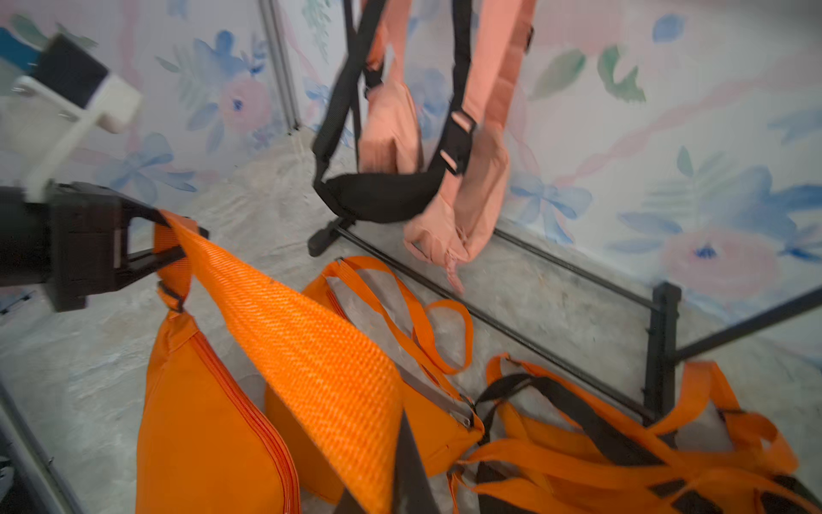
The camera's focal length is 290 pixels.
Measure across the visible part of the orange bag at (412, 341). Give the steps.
Actual size ≈ 33.3 cm
Edges: (354, 256), (479, 439)
Size in pixels = √((479 - 354)² + (439 - 256)²) = 222 px
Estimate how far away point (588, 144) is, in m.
0.480
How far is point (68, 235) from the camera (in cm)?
17.2
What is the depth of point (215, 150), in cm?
70.1
